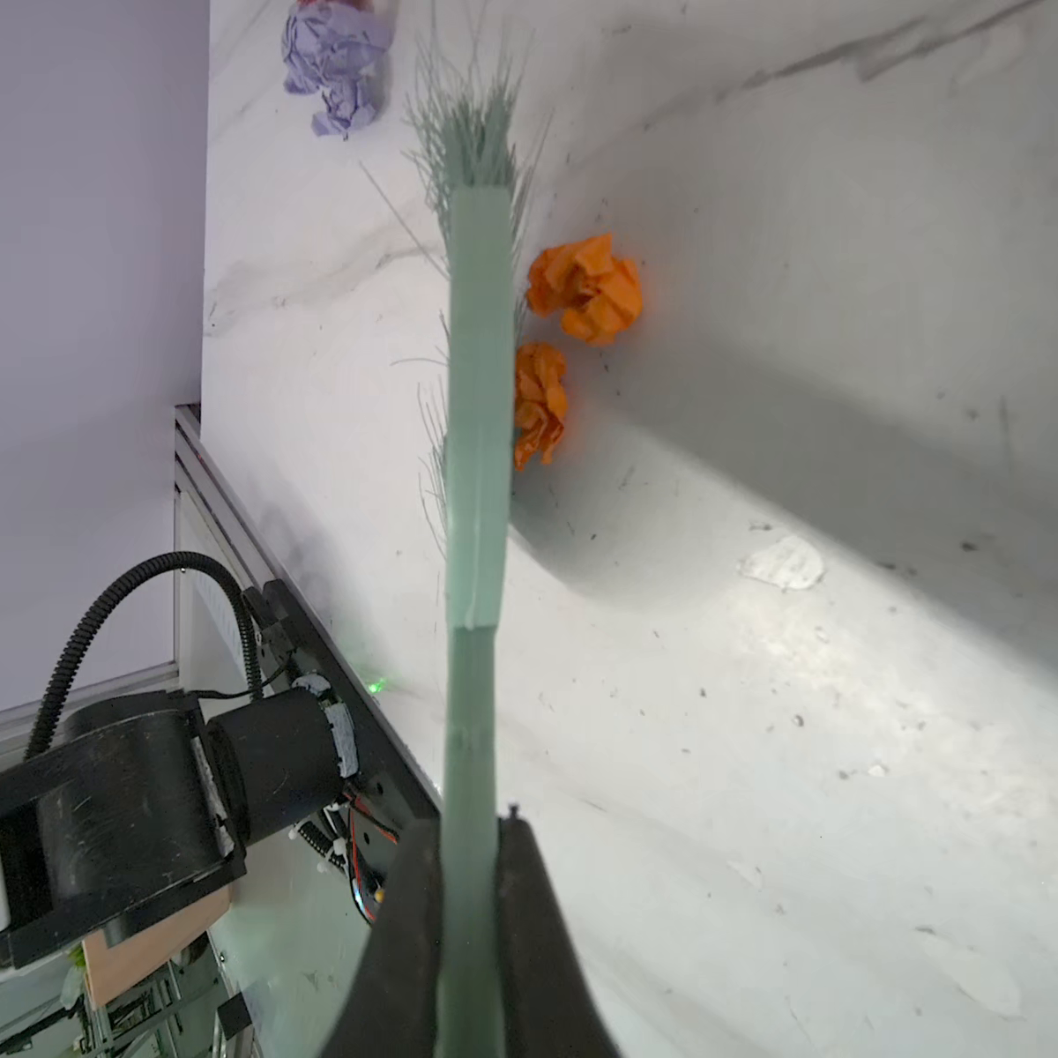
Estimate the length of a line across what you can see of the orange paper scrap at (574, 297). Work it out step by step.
True size ~ 3.0 cm
Endpoints: (531, 309), (638, 280)
Size in the image = sqrt((638 - 531)**2 + (309 - 280)**2) = 111 px
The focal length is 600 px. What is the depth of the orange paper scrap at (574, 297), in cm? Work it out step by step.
Depth = focal length * true size / size in the image = 600 * 3.0 / 111 = 16.2 cm
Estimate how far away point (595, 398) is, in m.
0.174
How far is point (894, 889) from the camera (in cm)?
13.1
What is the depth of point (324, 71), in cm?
22.5
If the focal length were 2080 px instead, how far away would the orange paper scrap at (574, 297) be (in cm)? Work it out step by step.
Depth = focal length * true size / size in the image = 2080 * 3.0 / 111 = 56.2 cm
